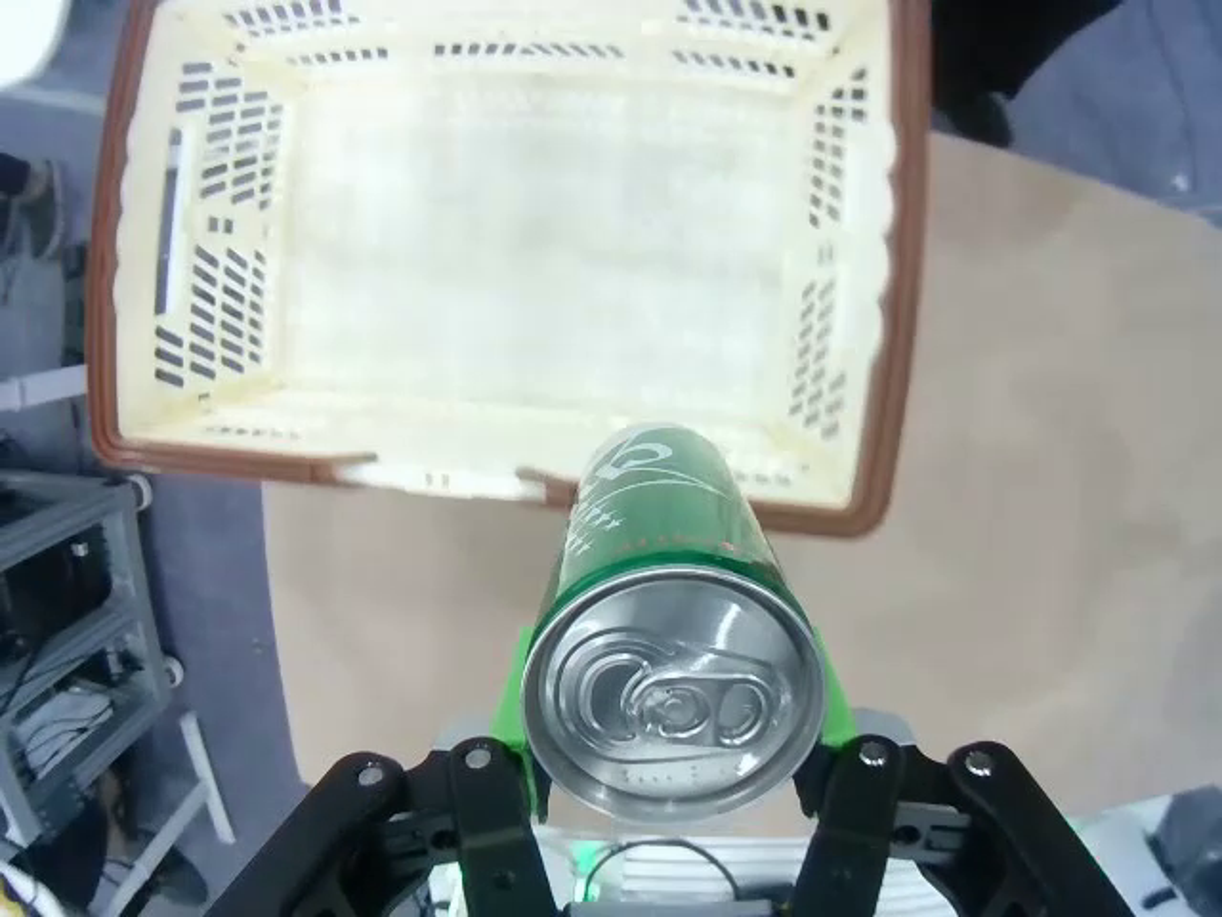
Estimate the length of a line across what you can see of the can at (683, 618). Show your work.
Real size ≈ 4.6 cm
Edges: (522, 702), (778, 569)
Apparent size = sqrt((778 - 522)^2 + (702 - 569)^2) = 288 px
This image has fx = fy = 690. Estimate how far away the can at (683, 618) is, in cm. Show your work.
Distance from the camera = focal length * real size / apparent size = 690 * 4.6 / 288 = 11.0 cm
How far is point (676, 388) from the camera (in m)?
0.470
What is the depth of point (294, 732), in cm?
55.3
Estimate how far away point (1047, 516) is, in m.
0.481
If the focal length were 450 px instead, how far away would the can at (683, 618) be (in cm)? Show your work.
Distance from the camera = focal length * real size / apparent size = 450 * 4.6 / 288 = 7.2 cm
